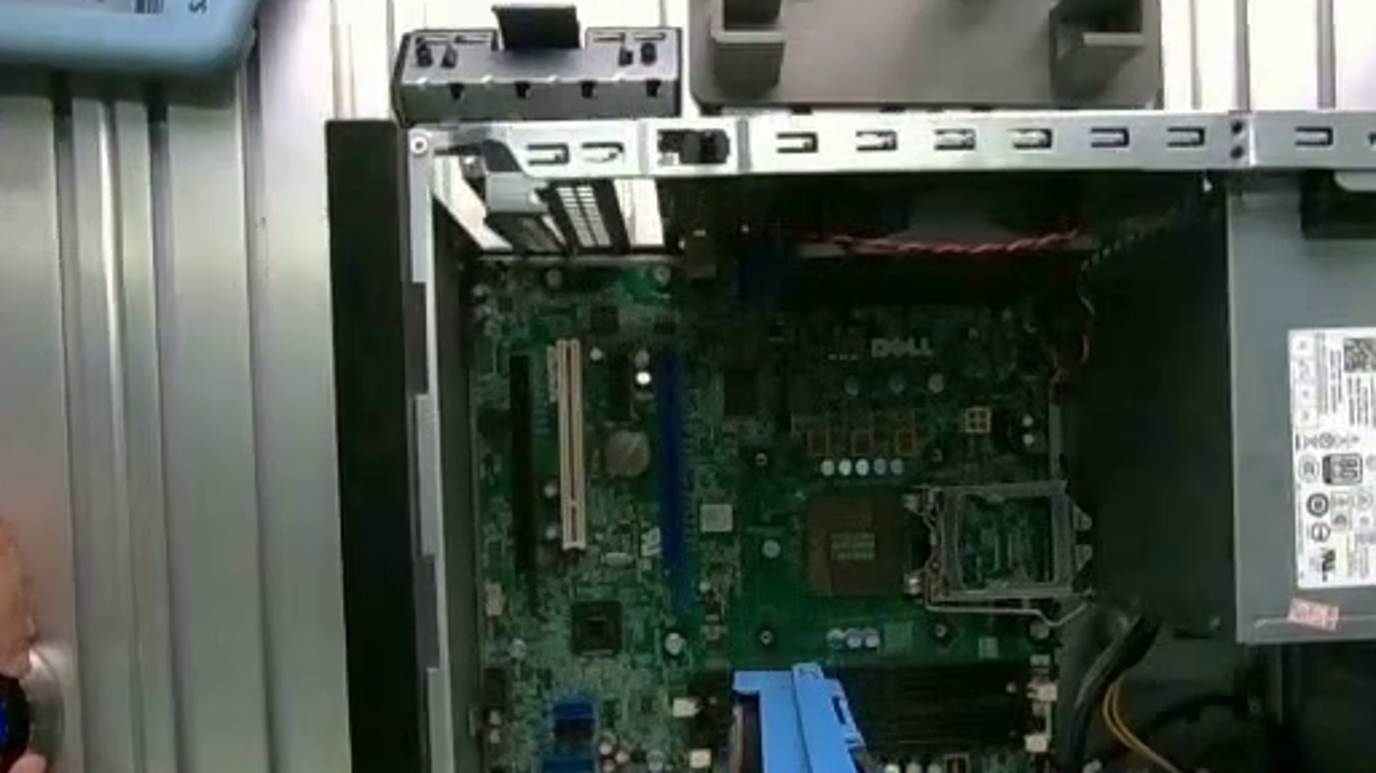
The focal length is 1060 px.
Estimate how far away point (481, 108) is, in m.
0.330
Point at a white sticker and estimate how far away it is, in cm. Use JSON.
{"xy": [1358, 377], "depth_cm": 31.6}
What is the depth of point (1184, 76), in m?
0.474
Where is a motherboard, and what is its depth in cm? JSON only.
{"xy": [733, 481], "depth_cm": 44.8}
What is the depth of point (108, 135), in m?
0.452
